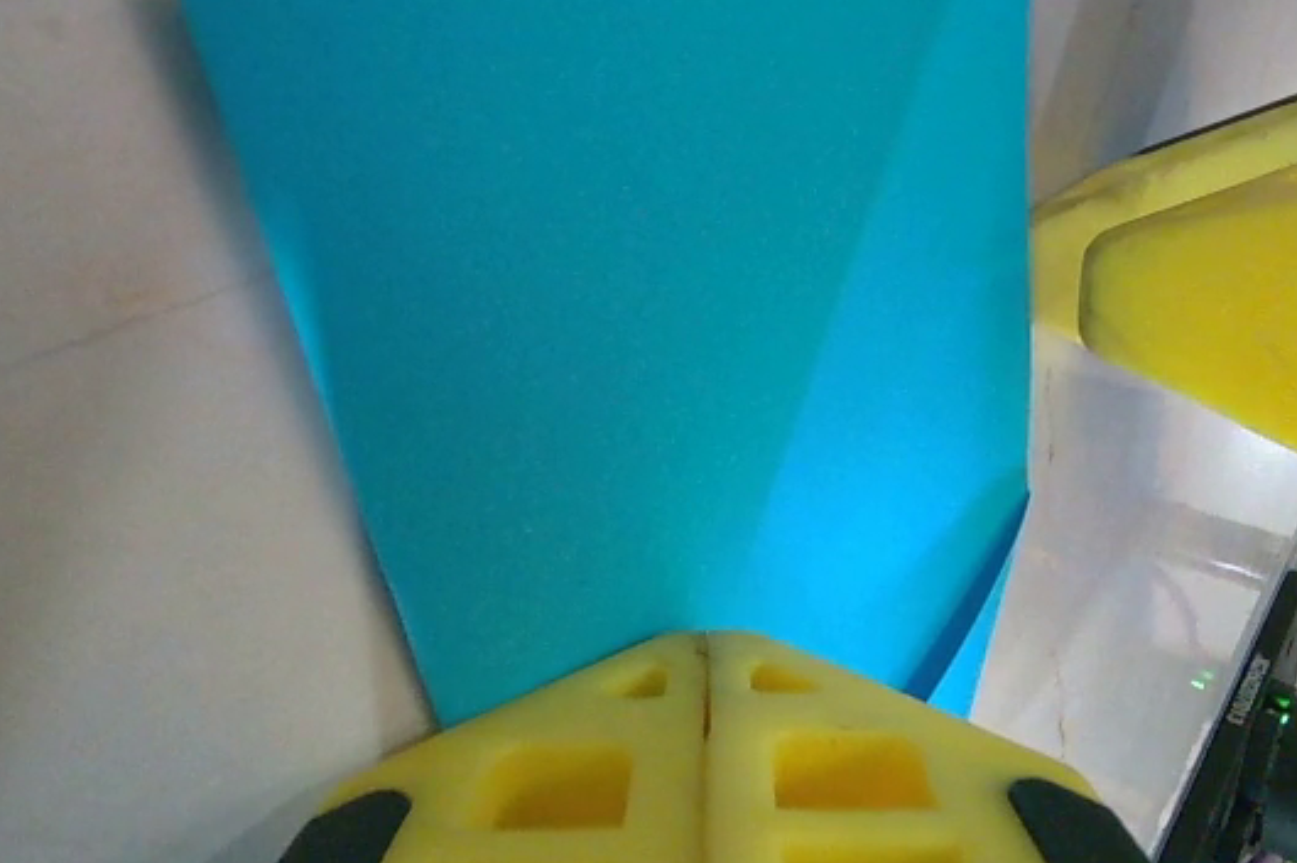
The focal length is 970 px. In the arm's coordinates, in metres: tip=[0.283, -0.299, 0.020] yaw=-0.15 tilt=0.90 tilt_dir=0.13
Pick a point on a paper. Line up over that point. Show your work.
Paper: at (643, 278)
Where the gripper would land: (690, 674)
Gap right in the picture ≈ -0.007 m
Gap up in the picture ≈ 0.040 m
Picture right, in the arm's axes = (cos(yaw), sin(yaw)) = (cos(-0.15), sin(-0.15)) = (0.989, -0.149)
Picture up, in the arm's axes = (-sin(yaw), cos(yaw)) = (0.149, 0.989)
Move = gap right · picture right + gap up · picture up = -0.007 · (0.989, -0.149) + 0.040 · (0.149, 0.989) = (-0.001, 0.041) m
Goal = tip + move = (0.283, -0.299) + (-0.001, 0.041) = (0.282, -0.258) m
Distance to move = √((-0.001)² + 0.041²) = 0.041 m
Lined up before moving (within 0.02 m)? 0.041 ≥ 0.02, so no
